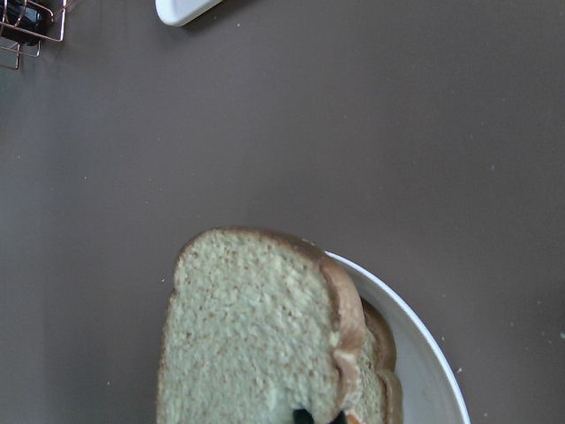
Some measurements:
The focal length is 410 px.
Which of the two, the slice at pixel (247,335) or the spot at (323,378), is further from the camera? The slice at pixel (247,335), it's more distant.
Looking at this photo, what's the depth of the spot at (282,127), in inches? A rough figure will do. Roughly 11 in.
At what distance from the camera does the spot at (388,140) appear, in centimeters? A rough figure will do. Close to 24 cm.
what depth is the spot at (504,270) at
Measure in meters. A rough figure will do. 0.20 m, roughly.
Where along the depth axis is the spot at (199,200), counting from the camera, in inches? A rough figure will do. 14 in, roughly.
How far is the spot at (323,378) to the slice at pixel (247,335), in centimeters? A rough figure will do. I'd say 4 cm.
